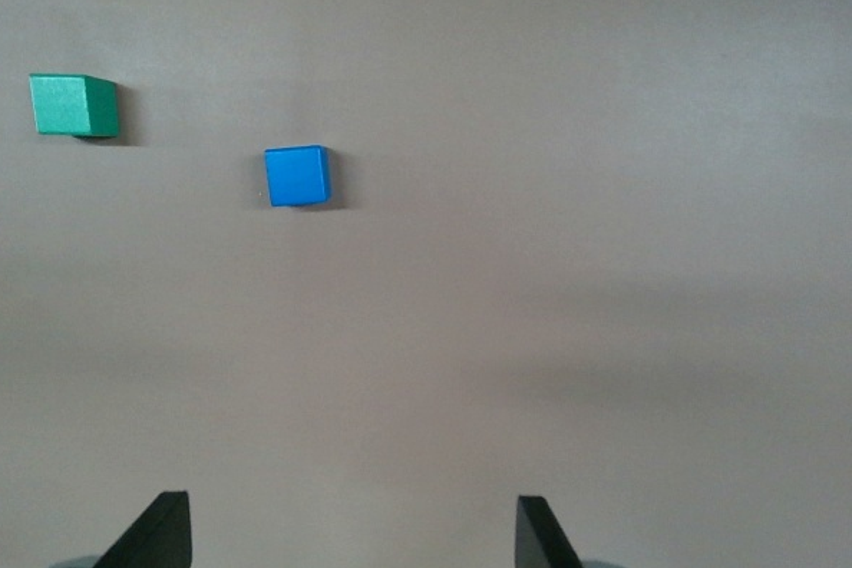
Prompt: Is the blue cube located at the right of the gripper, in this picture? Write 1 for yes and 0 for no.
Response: 0

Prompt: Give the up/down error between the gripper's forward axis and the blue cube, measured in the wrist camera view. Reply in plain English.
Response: For the arm to point straight at the blue cube, its up/down shift in the gripper's own frame is 13.6 cm up.

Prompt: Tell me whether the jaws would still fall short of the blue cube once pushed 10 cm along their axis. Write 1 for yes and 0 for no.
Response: 1

